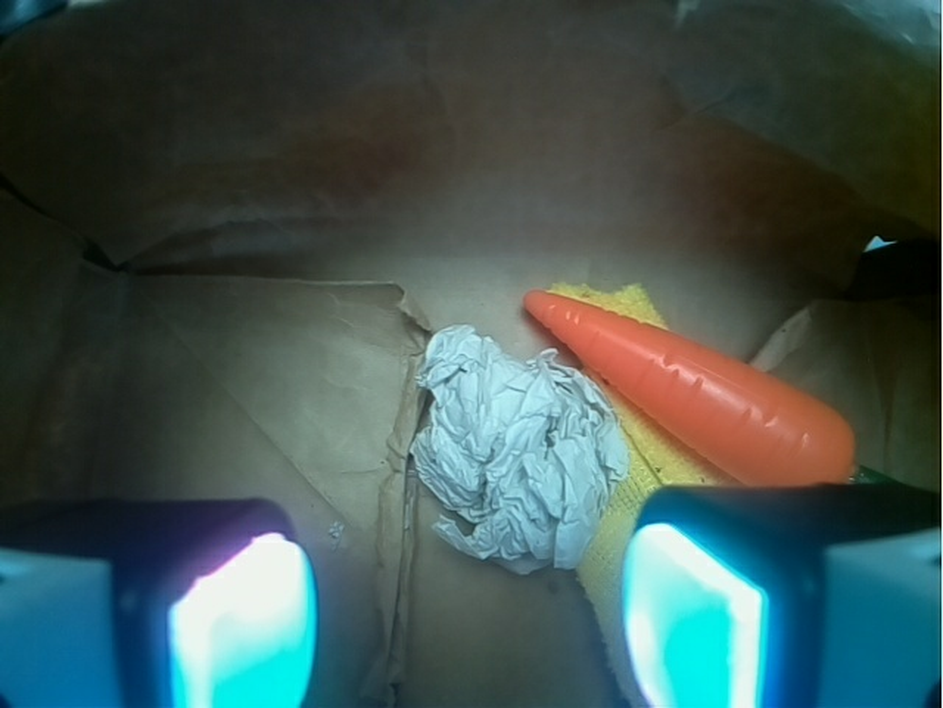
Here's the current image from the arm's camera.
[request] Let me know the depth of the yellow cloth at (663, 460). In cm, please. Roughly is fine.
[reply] It's 14 centimetres away.
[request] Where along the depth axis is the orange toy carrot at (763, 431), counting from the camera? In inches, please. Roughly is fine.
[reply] 5 inches from the camera.
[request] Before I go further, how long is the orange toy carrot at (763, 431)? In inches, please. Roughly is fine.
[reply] About 4 inches, I think.
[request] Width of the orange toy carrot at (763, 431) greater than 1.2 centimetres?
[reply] Yes.
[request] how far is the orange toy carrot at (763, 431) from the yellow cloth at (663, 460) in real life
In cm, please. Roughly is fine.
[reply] ~3 centimetres
